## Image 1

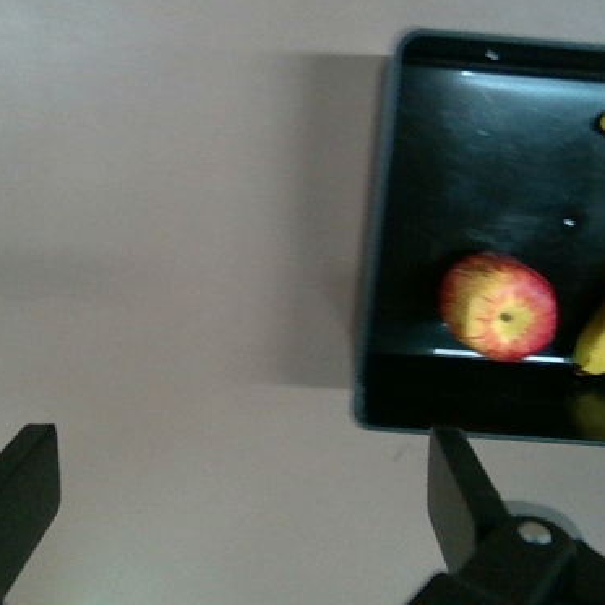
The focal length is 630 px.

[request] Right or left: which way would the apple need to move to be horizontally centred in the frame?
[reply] left
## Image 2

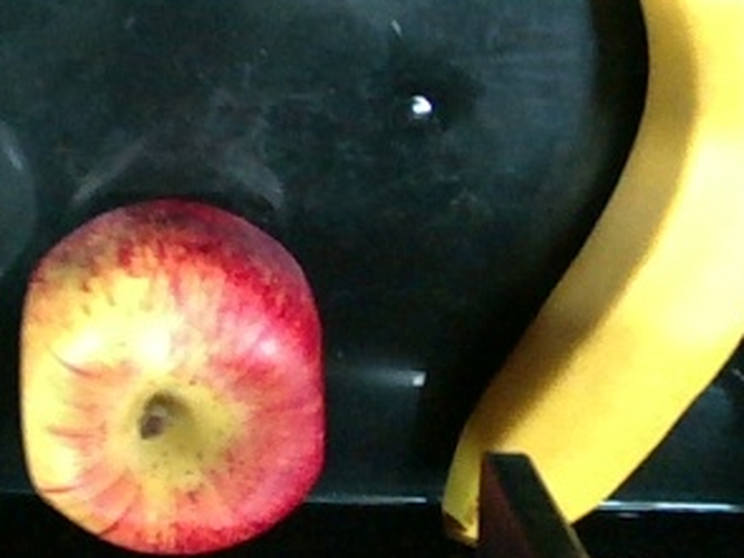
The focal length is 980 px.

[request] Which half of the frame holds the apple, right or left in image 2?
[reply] left
